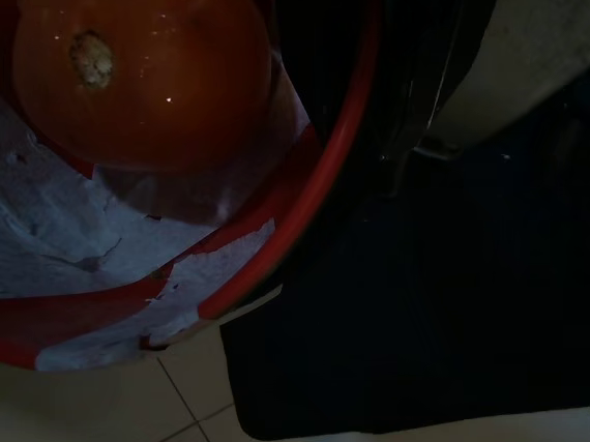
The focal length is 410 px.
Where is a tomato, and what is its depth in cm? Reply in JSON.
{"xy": [141, 59], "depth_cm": 9.0}
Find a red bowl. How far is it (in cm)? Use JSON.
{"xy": [155, 267], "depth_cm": 12.6}
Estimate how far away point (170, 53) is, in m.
0.091
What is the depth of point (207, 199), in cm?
12.9
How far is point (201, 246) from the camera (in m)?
0.127
